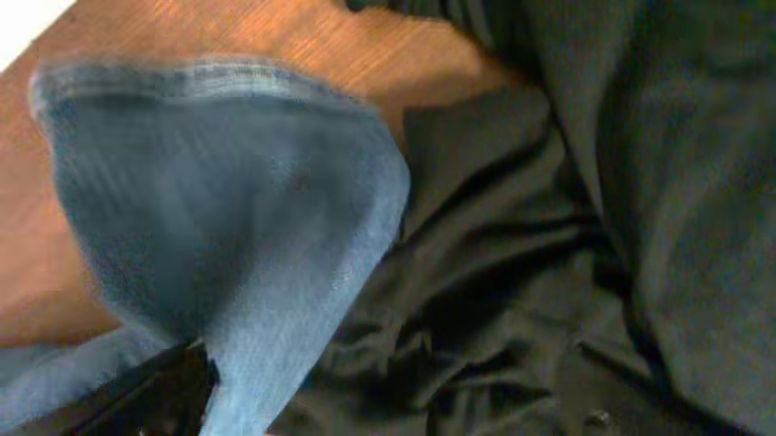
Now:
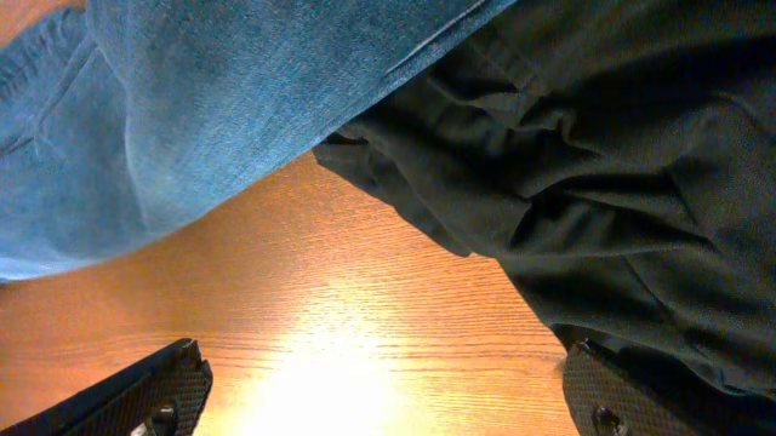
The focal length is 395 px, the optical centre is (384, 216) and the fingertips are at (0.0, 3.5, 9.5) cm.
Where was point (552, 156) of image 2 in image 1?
[425, 369]
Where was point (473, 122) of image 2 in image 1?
[360, 357]
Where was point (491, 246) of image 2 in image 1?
out of view
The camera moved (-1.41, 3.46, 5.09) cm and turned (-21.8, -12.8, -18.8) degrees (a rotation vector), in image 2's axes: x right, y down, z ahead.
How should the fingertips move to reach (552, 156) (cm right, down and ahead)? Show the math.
In image 1: (425, 369)
Lens distortion: small
With the camera's turn undone = (425, 369) rotated by (21.8, 12.8, 18.8) degrees = (484, 235)
Disparity in y = 235 - 156 = 79 px
Pixels from centre = 235 - 216 = 19 px
Depth = (focal length × move down - pixels from centre × move ahead) / disparity = (395 × 3.46 - 19 × 5.09) / 79 = (1366.7 - 96.71) / 79 = 1269.99 / 79 = 16.1 cm
Right of the camera = (x - centre x) × depth / focal length = (552 - 384) × 16.1 / 395 = 6.8 cm
Down from the camera = (y - centre y) × depth / focal length = (156 - 216) × 16.1 / 395 = -2.4 cm
Offset = (right, down, depth) - fingertips = (6.8, -2.4, 16.1) - (0.0, 3.5, 9.5) = (6.8, -5.9, 6.6) cm
Is that point where the fingertips would close? no
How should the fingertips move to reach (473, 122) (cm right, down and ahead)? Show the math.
In image 1: (360, 357)
Lens distortion: small
With the camera's turn undone = (360, 357) rotated by (21.8, 12.8, 18.8) degrees = (429, 203)
Disparity in y = 203 - 122 = 81 px
Pixels from centre = 203 - 216 = -13 px
Depth = (focal length × move down - pixels from centre × move ahead) / disparity = (395 × 3.46 - (-13) × 5.09) / 81 = (1366.7 - (-66.17)) / 81 = 1432.87 / 81 = 17.7 cm
Right of the camera = (x - centre x) × depth / focal length = (473 - 384) × 17.7 / 395 = 4.0 cm
Down from the camera = (y - centre y) × depth / focal length = (122 - 216) × 17.7 / 395 = -4.2 cm
Offset = (right, down, depth) - fingertips = (4.0, -4.2, 17.7) - (0.0, 3.5, 9.5) = (4.0, -7.7, 8.2) cm
Is that point where the fingertips would close? no
